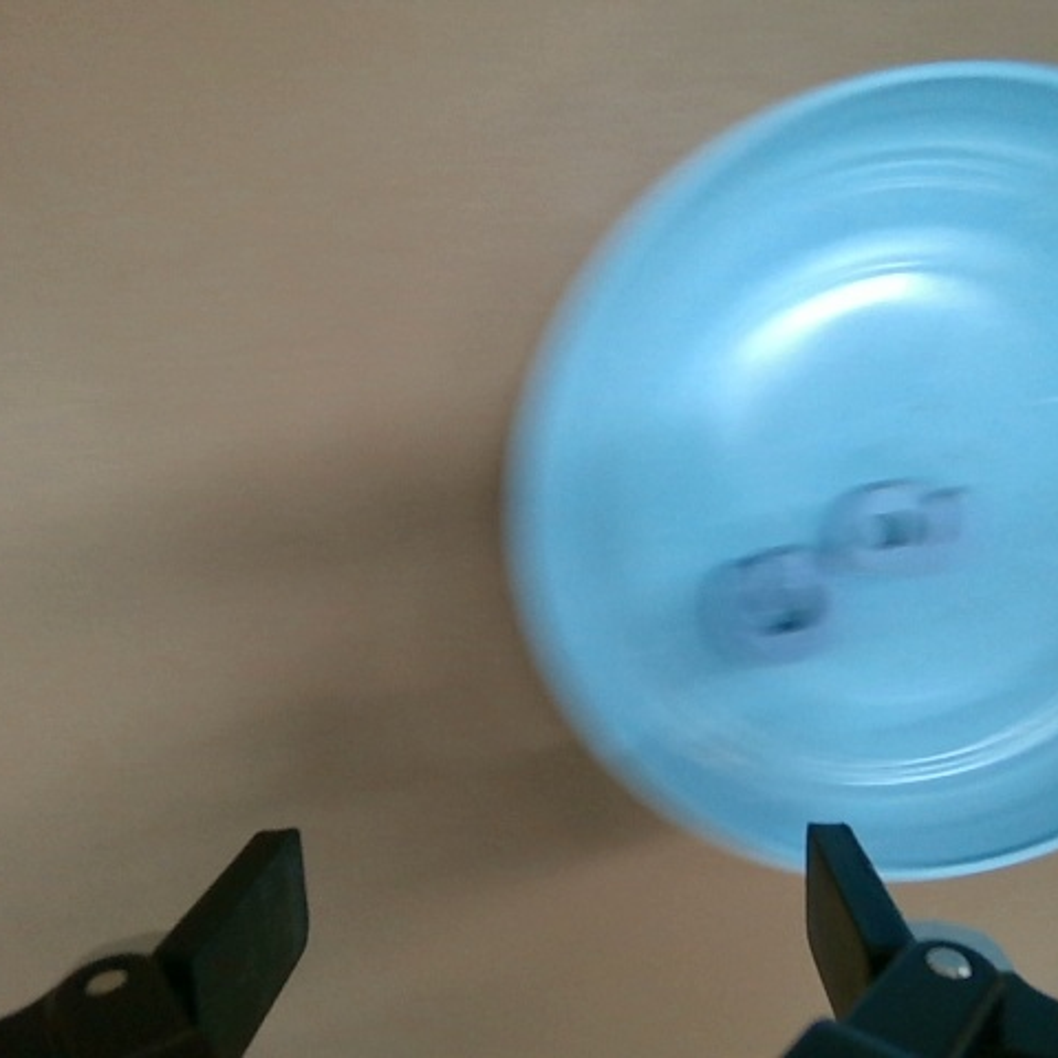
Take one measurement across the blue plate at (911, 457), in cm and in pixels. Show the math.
True size ≈ 19.6 cm
Edges: (909, 69), (909, 876)
Apparent size = 876 - 69 = 807 px
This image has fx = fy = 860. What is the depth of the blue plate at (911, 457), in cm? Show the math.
Distance = focal length × true size / apparent size = 860 × 19.6 / 807 = 20.9 cm
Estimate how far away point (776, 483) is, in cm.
21.8
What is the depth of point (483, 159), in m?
0.20
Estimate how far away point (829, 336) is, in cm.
21.0
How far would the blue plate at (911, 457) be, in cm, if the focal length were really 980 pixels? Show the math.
Distance = focal length × true size / apparent size = 980 × 19.6 / 807 = 23.8 cm
